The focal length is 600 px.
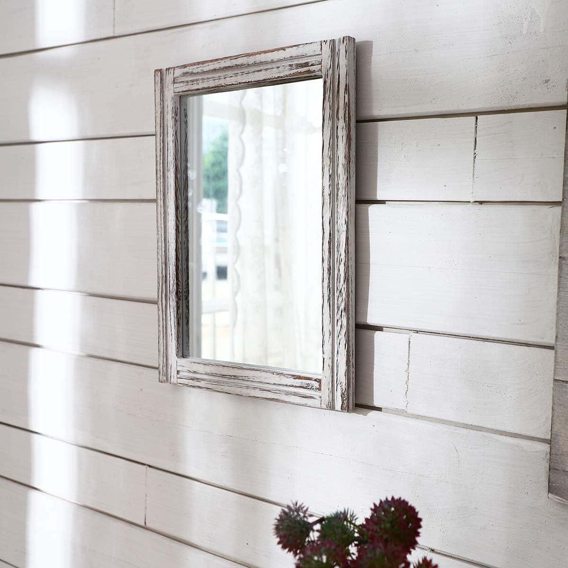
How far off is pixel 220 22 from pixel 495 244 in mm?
588

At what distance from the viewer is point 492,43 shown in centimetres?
78

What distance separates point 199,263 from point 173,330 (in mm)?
144

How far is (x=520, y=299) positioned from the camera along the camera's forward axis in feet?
2.56

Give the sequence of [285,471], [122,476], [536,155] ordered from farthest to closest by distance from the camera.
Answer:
1. [122,476]
2. [285,471]
3. [536,155]

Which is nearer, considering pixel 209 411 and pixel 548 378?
pixel 548 378

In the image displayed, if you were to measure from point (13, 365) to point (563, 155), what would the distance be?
3.79 feet

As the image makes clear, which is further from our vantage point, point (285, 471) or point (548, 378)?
point (285, 471)

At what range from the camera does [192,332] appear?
1.09 m

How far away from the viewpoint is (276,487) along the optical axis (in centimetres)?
100

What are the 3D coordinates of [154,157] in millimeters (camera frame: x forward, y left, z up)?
(1099, 236, 230)

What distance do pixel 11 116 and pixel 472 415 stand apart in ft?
3.63

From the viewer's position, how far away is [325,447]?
37.3 inches

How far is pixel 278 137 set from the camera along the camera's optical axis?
147cm

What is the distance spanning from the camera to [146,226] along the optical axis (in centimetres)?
112

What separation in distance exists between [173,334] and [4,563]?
0.76m

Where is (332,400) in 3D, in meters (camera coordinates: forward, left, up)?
(0.91, -0.07, -0.18)

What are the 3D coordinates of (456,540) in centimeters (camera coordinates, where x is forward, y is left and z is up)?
(84, -24, -36)

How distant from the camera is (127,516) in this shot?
3.85ft

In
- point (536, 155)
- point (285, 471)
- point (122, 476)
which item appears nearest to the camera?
point (536, 155)

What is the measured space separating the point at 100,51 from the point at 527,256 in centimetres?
87

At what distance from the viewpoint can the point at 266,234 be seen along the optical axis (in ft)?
5.32
